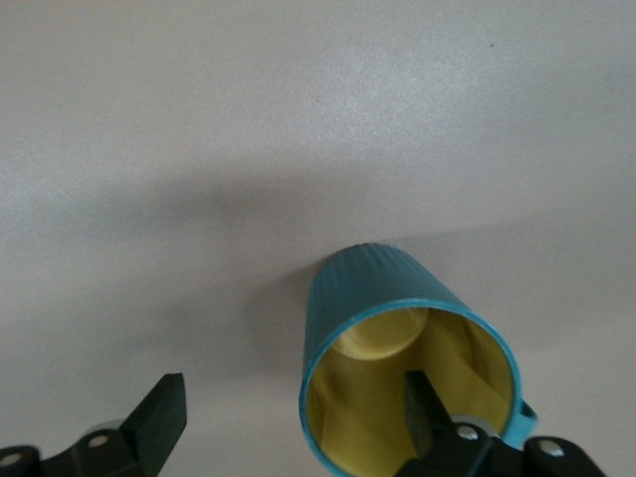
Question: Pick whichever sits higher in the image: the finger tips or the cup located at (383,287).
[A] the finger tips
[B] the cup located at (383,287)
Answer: B

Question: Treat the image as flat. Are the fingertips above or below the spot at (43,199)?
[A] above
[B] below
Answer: B

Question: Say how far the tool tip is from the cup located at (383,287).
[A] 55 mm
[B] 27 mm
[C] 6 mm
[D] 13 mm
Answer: A

